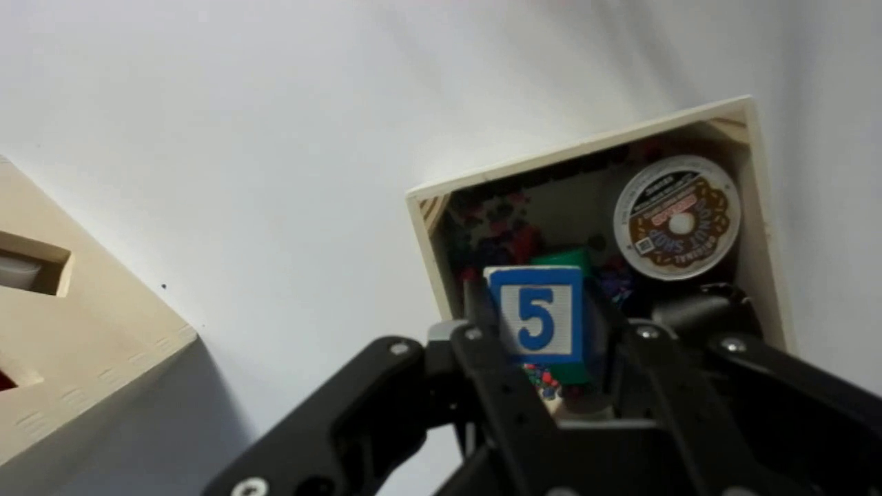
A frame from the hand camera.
gripper aperture needed for the round printed lid at (678, 205)?
48 millimetres
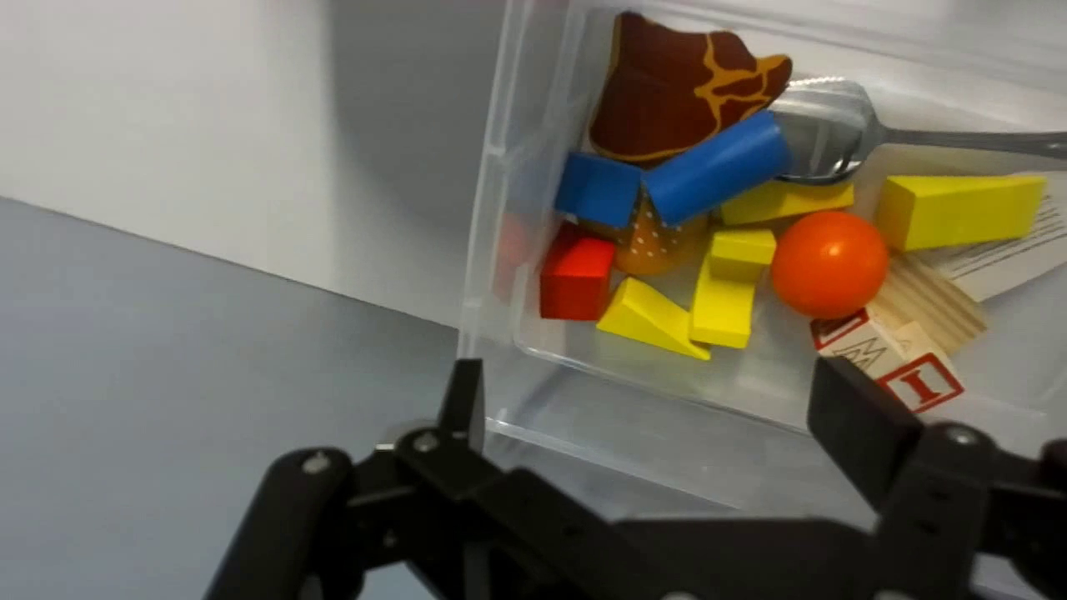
gripper aperture needed for the red block at (576, 272)?
34 millimetres
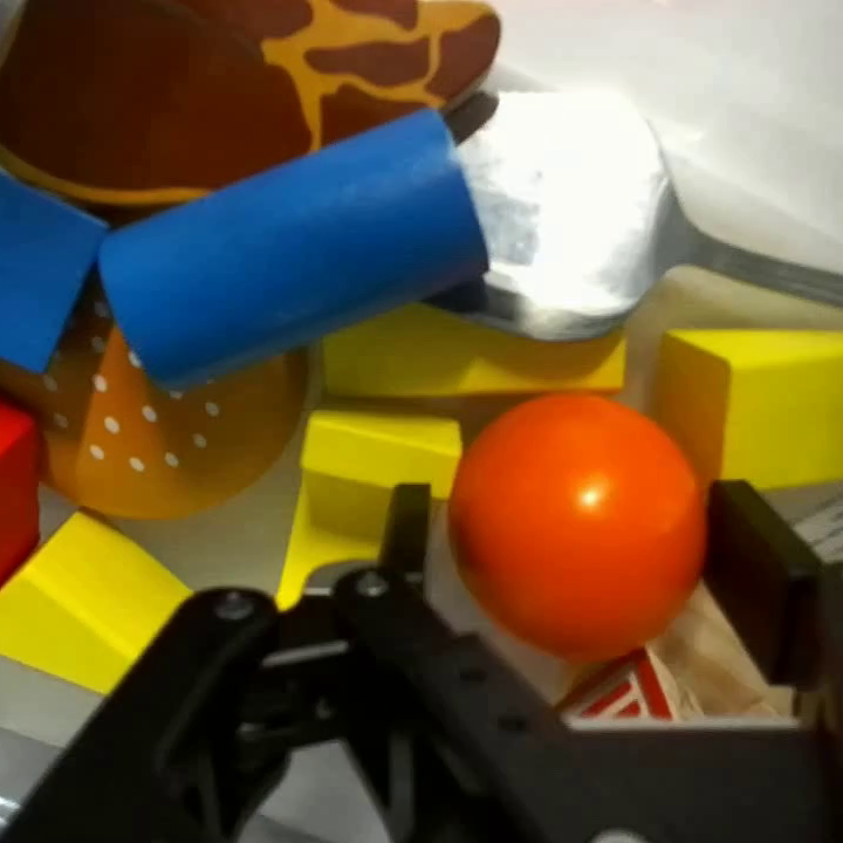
gripper aperture needed for the orange ball?
48 millimetres
